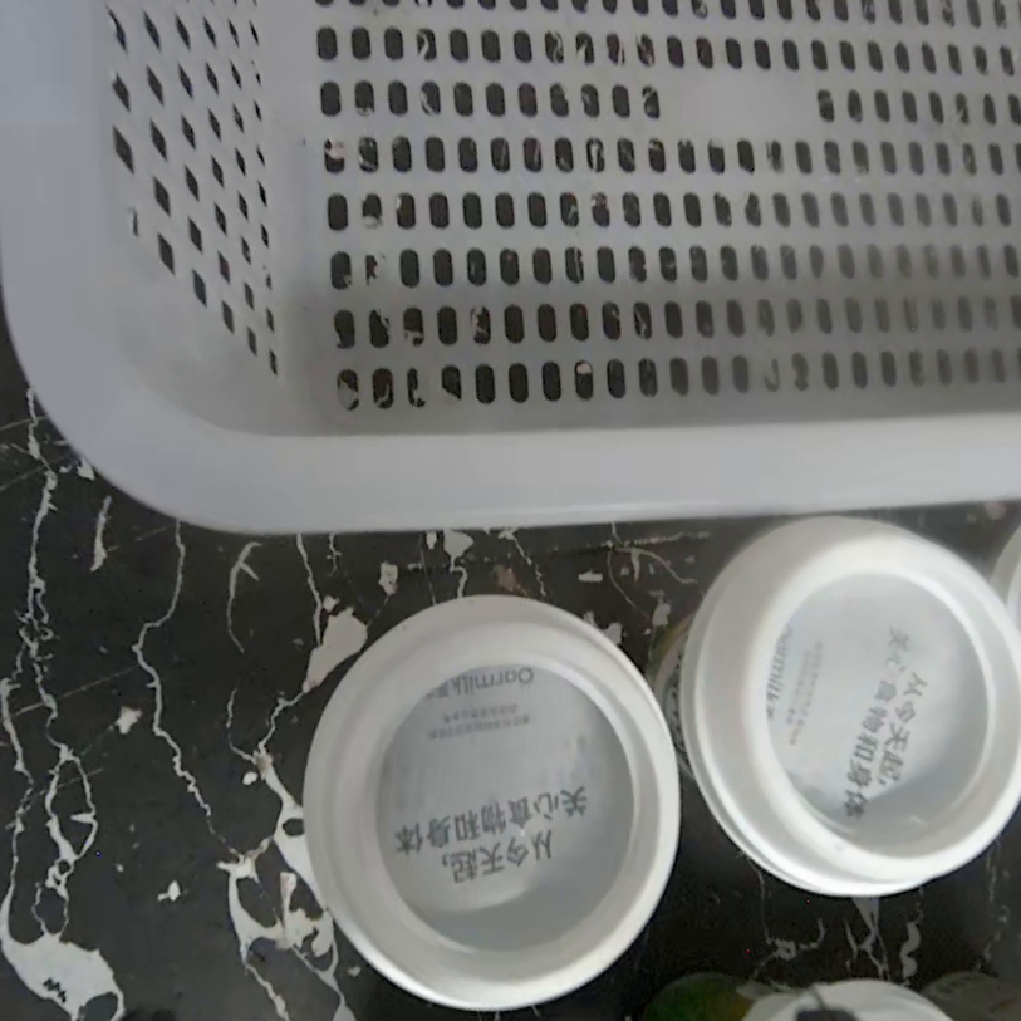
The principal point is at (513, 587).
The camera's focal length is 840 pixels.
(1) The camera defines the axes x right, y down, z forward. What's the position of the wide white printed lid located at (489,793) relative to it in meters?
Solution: -0.001, 0.039, 0.163
